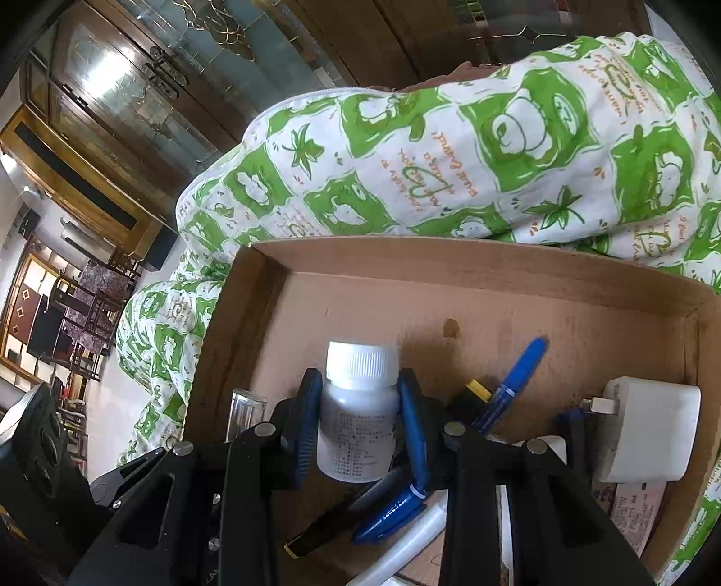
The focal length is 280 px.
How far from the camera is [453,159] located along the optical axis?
84 mm

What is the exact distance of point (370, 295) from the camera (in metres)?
0.17

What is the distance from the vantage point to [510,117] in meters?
0.06

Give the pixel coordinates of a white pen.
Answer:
[405,545]

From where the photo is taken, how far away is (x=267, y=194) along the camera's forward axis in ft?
0.49

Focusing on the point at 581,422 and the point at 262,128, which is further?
the point at 262,128

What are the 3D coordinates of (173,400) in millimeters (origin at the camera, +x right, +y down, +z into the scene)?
(-176, 93, 207)

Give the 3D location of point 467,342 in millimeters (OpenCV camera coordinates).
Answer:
(55, 21, 133)

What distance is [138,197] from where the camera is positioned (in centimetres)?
181.2

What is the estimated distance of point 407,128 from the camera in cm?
8.4

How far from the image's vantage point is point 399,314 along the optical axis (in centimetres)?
15.6

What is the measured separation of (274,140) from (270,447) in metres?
0.14

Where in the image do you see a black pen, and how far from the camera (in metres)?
(324, 527), 0.117 metres

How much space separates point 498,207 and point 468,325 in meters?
0.06

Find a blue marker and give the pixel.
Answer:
[513, 383]

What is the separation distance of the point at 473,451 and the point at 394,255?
0.10m

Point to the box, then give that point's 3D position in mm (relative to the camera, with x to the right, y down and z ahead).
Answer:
(450, 257), at (44, -21, 128)

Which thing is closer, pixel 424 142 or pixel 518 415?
pixel 424 142

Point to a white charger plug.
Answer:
[649, 432]

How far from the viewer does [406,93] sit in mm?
89

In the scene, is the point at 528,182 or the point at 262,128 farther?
the point at 262,128

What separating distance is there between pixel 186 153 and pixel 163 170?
1.292 feet
